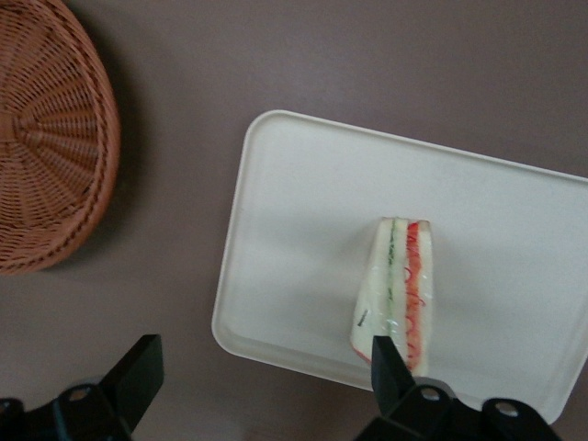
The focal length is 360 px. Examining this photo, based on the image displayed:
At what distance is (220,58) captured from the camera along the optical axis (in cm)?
34.2

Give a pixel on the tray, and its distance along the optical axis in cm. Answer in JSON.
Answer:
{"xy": [303, 231], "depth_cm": 36.7}

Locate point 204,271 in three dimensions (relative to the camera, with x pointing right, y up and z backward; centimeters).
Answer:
(-10.1, -5.1, -38.9)

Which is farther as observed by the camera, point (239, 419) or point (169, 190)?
point (239, 419)

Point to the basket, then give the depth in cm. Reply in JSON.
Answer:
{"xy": [46, 138], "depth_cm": 36.1}

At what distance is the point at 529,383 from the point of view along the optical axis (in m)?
0.372

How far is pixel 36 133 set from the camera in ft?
1.184

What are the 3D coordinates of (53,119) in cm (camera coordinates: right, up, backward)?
(-24.4, 10.6, -35.5)

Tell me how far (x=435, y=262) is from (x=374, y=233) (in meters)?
0.068

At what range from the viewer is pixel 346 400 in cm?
40.3

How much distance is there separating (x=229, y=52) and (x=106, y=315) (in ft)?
1.060

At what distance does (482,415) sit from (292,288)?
0.952 ft

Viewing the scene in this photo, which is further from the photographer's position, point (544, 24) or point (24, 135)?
point (24, 135)

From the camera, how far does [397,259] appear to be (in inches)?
12.73

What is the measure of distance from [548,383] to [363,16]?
411mm

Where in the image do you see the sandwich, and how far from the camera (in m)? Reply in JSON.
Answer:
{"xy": [397, 286], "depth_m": 0.313}

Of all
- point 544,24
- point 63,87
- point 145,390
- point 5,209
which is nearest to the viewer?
point 145,390

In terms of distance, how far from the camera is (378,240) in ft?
1.117

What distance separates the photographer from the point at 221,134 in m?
0.356

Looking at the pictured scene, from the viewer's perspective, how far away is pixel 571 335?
1.170ft
